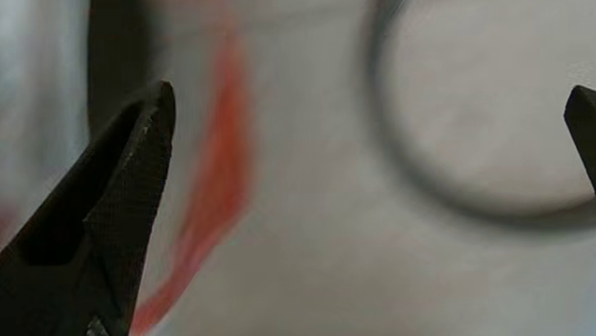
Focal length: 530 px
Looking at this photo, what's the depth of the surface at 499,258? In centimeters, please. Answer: 39.3 centimeters
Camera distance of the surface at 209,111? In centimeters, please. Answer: 33.0 centimeters
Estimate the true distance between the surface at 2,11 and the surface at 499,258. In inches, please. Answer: 14.4 inches
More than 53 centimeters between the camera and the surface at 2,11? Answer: no
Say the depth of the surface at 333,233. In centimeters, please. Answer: 37.9 centimeters
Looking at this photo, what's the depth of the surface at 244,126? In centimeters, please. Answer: 33.5 centimeters
